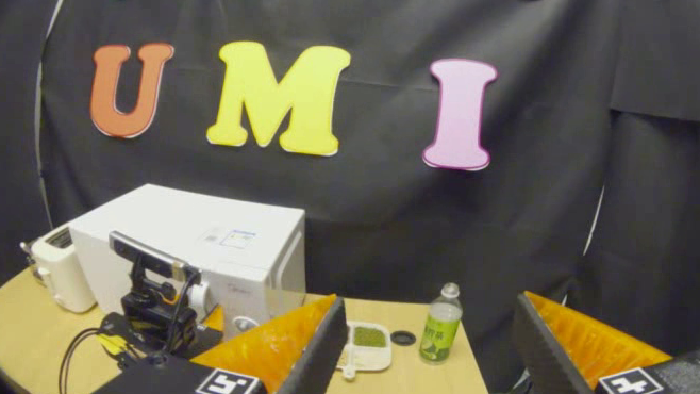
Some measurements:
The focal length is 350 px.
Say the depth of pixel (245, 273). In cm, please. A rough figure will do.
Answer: The depth is 48 centimeters.
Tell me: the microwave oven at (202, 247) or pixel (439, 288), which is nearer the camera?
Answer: That's the microwave oven at (202, 247).
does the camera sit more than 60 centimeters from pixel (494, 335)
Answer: Yes.
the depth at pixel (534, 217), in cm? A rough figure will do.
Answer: Somewhere near 83 centimeters.
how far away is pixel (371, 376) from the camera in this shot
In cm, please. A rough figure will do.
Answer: About 56 centimeters from the camera.
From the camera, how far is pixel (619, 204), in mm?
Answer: It's roughly 702 millimeters from the lens.
